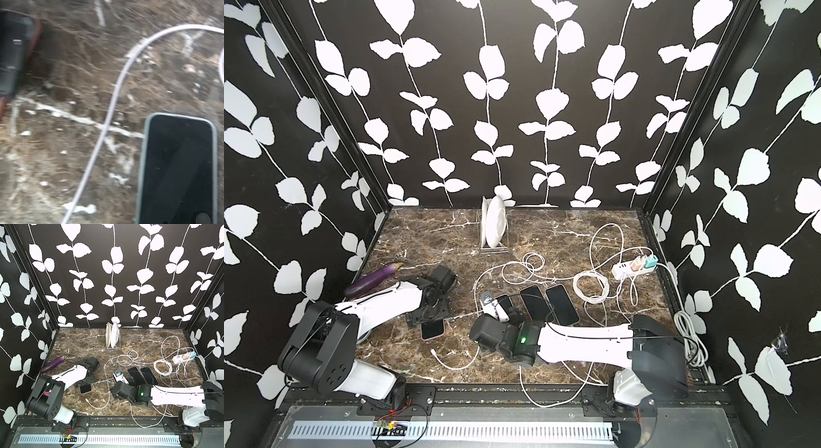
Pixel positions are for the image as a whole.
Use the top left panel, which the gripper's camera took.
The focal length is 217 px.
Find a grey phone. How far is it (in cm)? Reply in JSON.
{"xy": [178, 198], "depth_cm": 20.4}
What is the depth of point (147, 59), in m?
0.261
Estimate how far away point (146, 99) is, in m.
0.244
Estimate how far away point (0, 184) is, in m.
0.207
